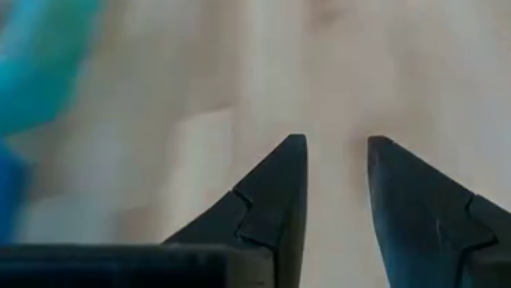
Along the approach direction, how far must the gripper still advance to reach the pale blue bin at column 11, row 94? [meters]
0.188 m

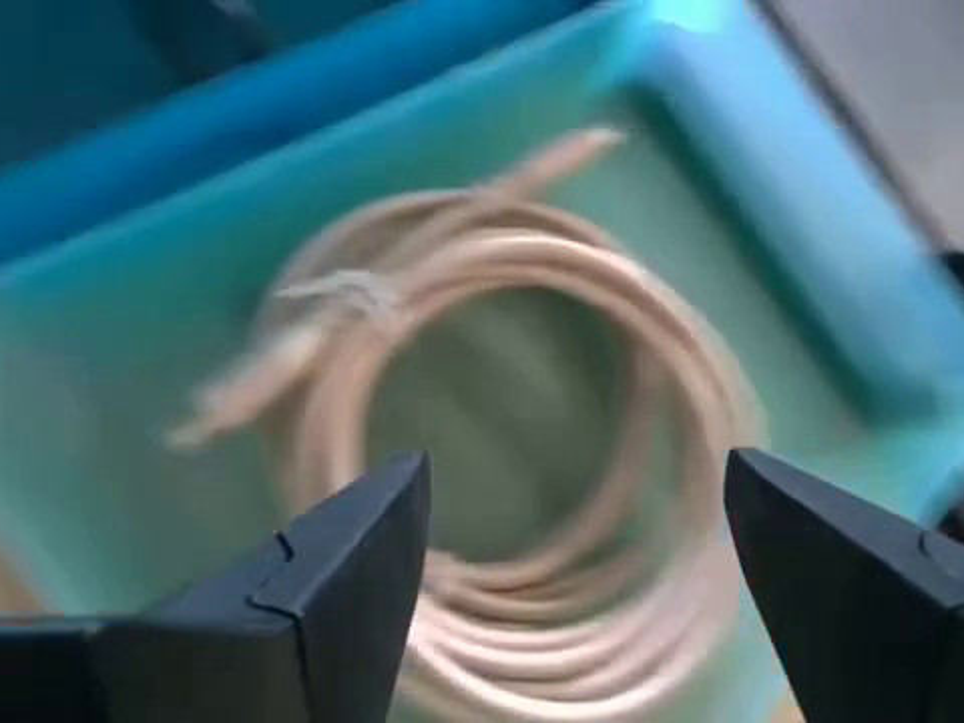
Along the approach direction, how far must the gripper still advance to reach the blue bin at column 57, row 113? [meters]
0.122 m

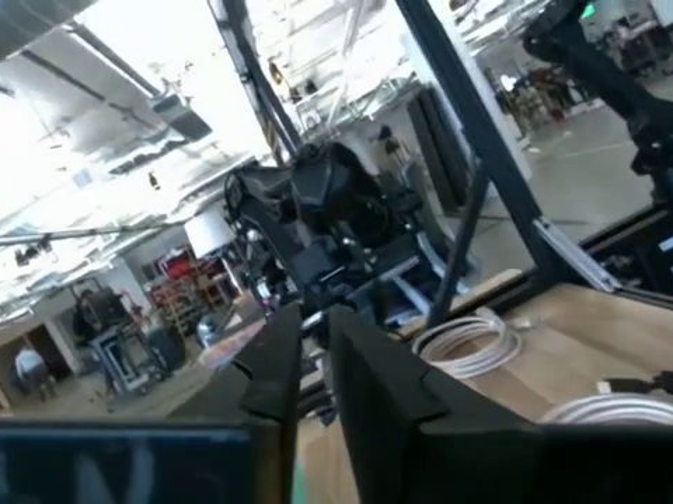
Along the approach direction, how far must the gripper still advance to reach the white coil at column 606, row 408? [meters]
0.240 m

